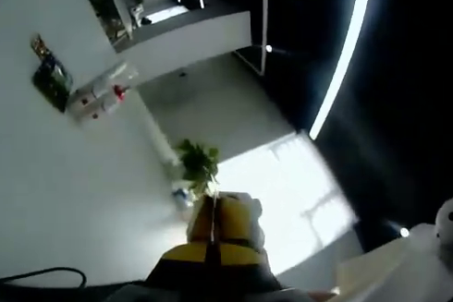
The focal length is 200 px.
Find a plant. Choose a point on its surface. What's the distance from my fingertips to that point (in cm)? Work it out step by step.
Where the fingertips would meet: at (211, 229), depth ≈ 12.4 cm
Plant: at (199, 159), depth ≈ 126.0 cm
Ahead = object depth - fingertip depth = 126.0 - 12.4 = 113.6 cm
Right of the fingertips ≈ -9.9 cm
Down from the fingertips ≈ -1.7 cm
Total distance = sqrt(ahead^2 + right^2 + down^2) = sqrt(113.6^2 + (-9.9)^2 + (-1.7)^2) = 114.0 cm
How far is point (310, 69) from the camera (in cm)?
258.8
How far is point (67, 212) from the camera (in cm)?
25.8
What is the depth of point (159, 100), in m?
3.305
